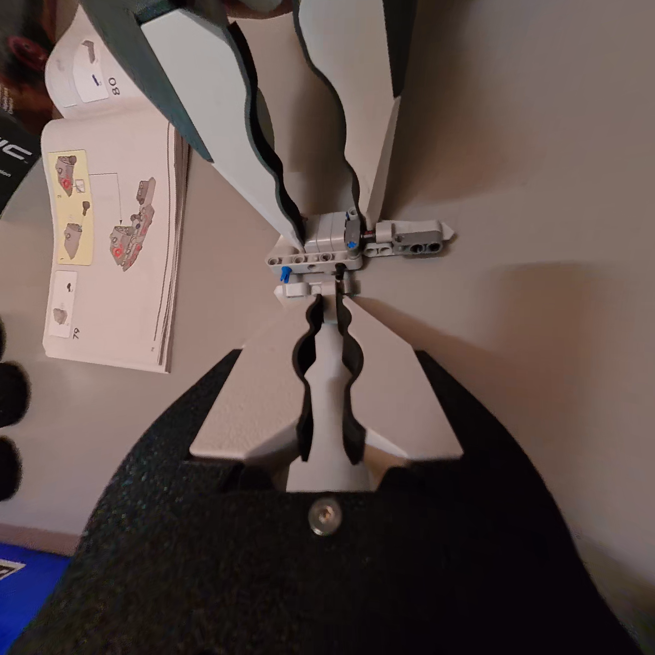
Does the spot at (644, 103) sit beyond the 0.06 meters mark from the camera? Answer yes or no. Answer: yes
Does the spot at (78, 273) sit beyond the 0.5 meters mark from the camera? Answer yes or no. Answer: no
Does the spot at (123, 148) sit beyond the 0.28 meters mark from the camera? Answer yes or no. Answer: no
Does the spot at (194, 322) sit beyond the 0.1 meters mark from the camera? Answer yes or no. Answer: yes
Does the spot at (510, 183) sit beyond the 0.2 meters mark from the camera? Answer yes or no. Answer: no
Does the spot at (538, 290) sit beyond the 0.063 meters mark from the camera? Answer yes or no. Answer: yes
